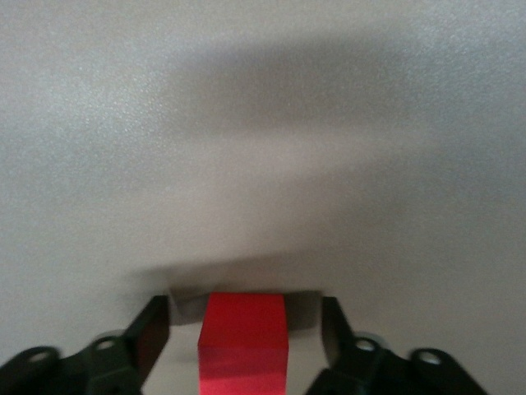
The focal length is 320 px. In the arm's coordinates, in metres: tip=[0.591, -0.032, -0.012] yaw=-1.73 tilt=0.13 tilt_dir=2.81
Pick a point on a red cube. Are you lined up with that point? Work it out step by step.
Red cube: at (244, 337)
Where the gripper would land: (245, 321)
Gap right in the image ≈ 0.003 m
Gap up in the image ≈ 0.015 m (measured in the arm's xy plane; from this camera angle, the point appears below the landing spot)
Image right, in the arm's axes = (cos(yaw), sin(yaw)) = (cos(-1.73), sin(-1.73)) = (-0.159, -0.987)
Image up, in the arm's axes = (-sin(yaw), cos(yaw)) = (0.987, -0.159)
Move = gap right * image right + gap up * image up = 0.003 * (-0.159, -0.987) + 0.015 * (0.987, -0.159) = (0.014, -0.005) m
Goal = tip + move = (0.591, -0.032) + (0.014, -0.005) = (0.605, -0.037) m
Length of the move = sqrt(0.014^2 + (-0.005)^2) = 0.015 m
Lined up (within 0.02 m)? 0.015 < 0.02, so yes
